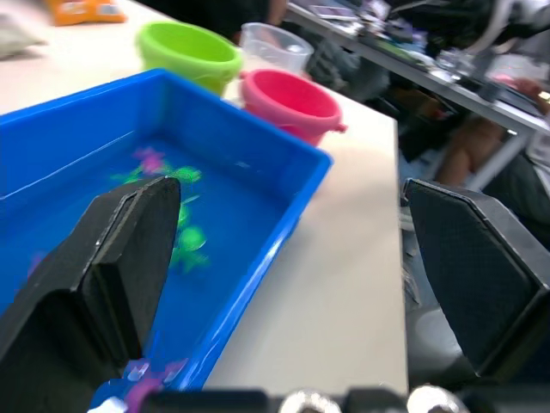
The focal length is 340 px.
the spot at pixel (359, 247) camera distance (centimeters): 36.7
less depth (the spot at pixel (208, 133) vs the spot at pixel (302, 91)): spot at pixel (208, 133)
depth reading for the spot at pixel (307, 145) (centimeters): 31.3
